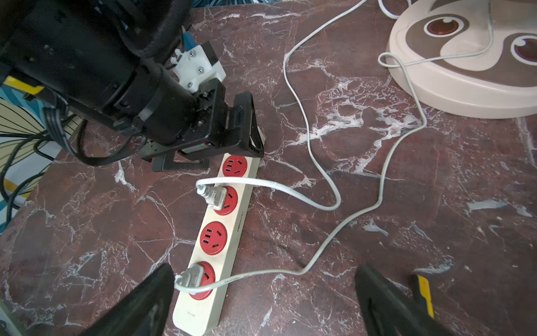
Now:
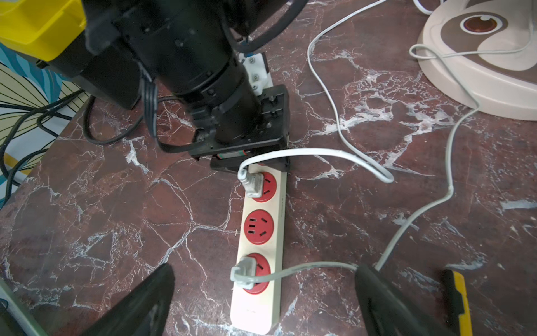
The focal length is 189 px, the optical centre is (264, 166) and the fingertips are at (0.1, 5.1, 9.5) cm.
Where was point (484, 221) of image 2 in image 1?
[451, 223]
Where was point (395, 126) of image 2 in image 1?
[366, 132]
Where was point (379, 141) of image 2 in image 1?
[350, 147]
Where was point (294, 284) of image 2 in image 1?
[269, 295]
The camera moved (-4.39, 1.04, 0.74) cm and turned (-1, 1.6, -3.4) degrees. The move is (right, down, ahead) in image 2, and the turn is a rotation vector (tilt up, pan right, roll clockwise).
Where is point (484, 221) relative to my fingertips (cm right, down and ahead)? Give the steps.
In image 1: (451, 223)
Lens distortion: small
Corrected for the turn = (451, 223) rotated by (1, -1.6, 3.4) degrees = (436, 228)
Shift in x = 436 - 484 = -48 px
Pixels from centre = 436 - 264 = 172 px
Depth = (focal length × move right - pixels from centre × move ahead) / shift = (189 × (-4.39) - 172 × 0.74) / (-48) = (-829.71 - 127.28) / (-48) = -956.99 / (-48) = 19.9 cm
Right of the camera ≈ 23.3 cm
Down from the camera ≈ 5.5 cm
Offset = (right, down, depth) - fingertips = (23.3, 5.5, 19.9) - (0.1, 5.1, 9.5) = (23.2, 0.4, 10.4) cm
Would the fingertips close on that exact spot? no
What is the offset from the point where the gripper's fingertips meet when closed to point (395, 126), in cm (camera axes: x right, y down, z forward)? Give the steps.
In image 1: (366, 132)
Lens distortion: small
Corrected for the turn = (366, 132) rotated by (1, -1.6, 3.4) degrees = (361, 135)
Shift in x = 361 - 395 = -34 px
Pixels from centre = 361 - 264 = 97 px
Depth = (focal length × move right - pixels from centre × move ahead) / shift = (189 × (-4.39) - 97 × 0.74) / (-34) = (-829.71 - 71.78) / (-34) = -901.49 / (-34) = 26.5 cm
Right of the camera ≈ 18.5 cm
Down from the camera ≈ -5.2 cm
Offset = (right, down, depth) - fingertips = (18.5, -5.2, 26.5) - (0.1, 5.1, 9.5) = (18.4, -10.3, 17.0) cm
Would the fingertips close on that exact spot? no
